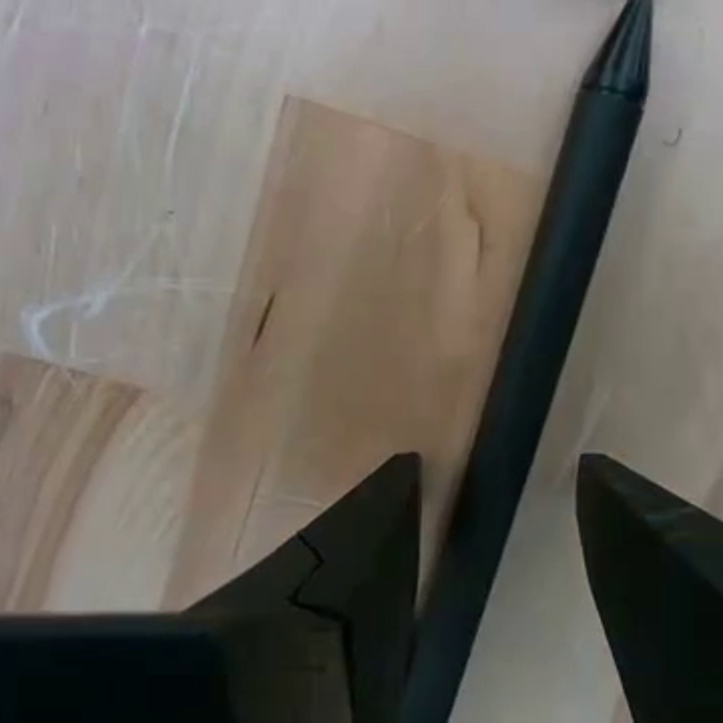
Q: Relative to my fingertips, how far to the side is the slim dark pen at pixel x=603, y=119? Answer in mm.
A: Right 12 mm
